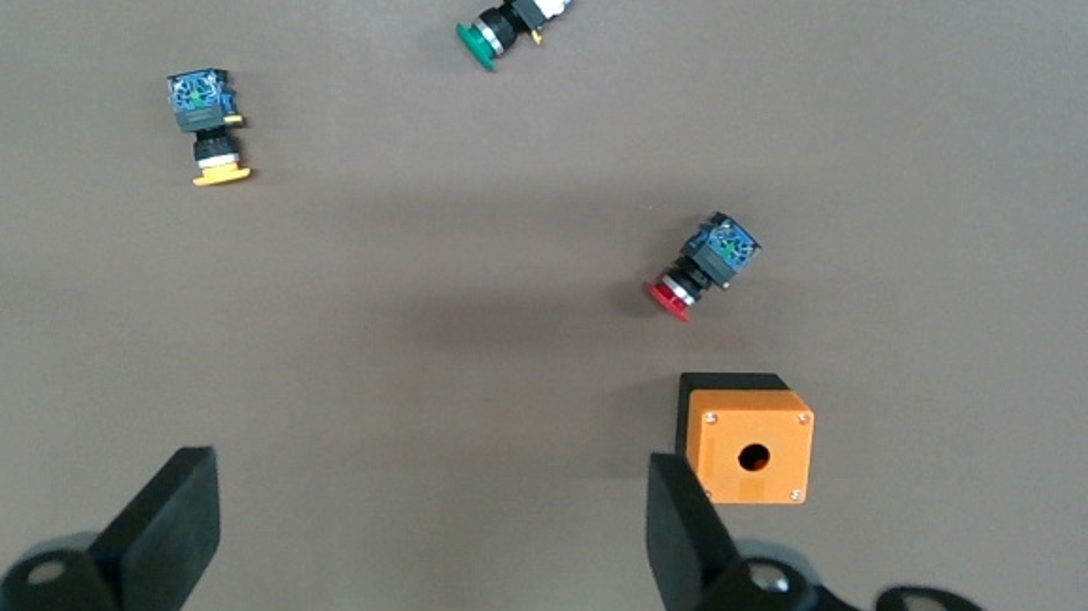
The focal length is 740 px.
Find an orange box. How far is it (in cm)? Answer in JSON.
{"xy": [744, 430], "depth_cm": 50.2}
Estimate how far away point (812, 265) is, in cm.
54.3
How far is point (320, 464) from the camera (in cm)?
57.8
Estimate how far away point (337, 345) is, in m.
0.56
